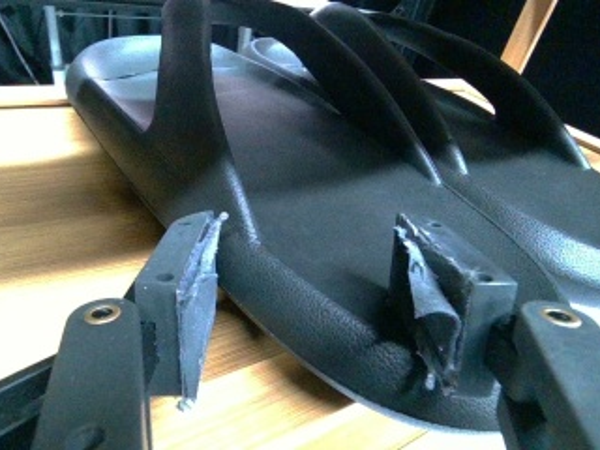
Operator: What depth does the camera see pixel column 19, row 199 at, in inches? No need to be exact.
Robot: 6 inches
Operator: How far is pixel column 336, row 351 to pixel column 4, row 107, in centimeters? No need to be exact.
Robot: 22 centimeters
